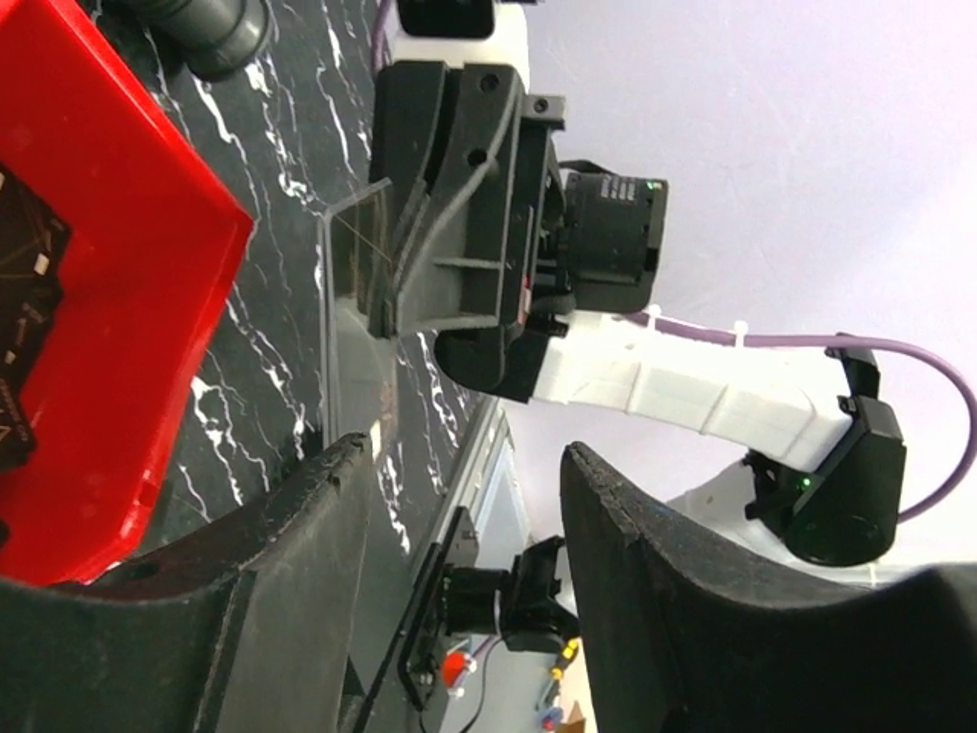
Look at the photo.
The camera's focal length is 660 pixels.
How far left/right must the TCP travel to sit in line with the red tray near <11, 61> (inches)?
left by 5.7 in

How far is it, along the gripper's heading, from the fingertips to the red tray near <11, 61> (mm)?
around 126 mm

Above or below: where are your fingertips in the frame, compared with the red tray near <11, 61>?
below

